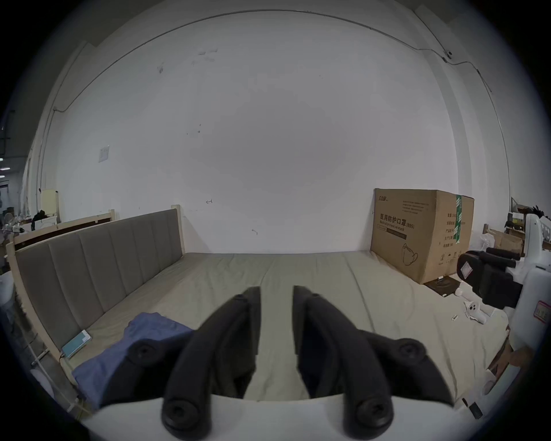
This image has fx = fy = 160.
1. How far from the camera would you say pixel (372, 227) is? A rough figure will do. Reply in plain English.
It's about 118 cm away.
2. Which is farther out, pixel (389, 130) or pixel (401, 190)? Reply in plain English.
Pixel (389, 130) is deeper.
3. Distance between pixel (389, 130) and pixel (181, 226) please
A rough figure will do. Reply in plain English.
The distance is about 190 cm.
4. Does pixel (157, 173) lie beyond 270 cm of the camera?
no
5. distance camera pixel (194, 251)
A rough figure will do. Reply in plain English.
Pixel (194, 251) sits about 120 cm away.
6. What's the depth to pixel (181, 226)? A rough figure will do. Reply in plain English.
Somewhere near 115 cm.
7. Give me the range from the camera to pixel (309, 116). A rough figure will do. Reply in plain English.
Approximately 103 cm.
